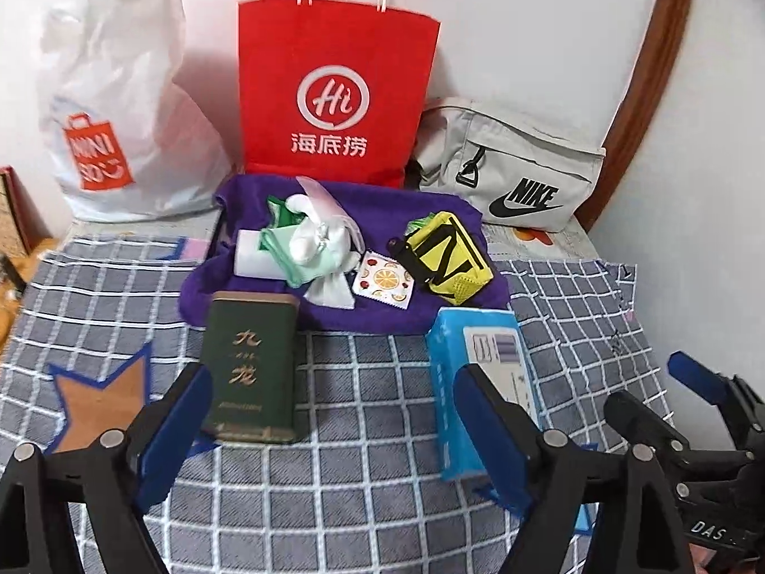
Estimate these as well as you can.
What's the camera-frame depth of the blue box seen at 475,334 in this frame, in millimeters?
297 mm

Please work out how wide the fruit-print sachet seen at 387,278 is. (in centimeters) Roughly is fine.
7 cm

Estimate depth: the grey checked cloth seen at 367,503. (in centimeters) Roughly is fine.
24 cm

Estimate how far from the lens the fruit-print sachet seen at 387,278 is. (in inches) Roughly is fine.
15 in

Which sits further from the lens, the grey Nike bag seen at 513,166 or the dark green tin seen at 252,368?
The grey Nike bag

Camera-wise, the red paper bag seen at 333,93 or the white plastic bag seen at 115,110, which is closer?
The white plastic bag

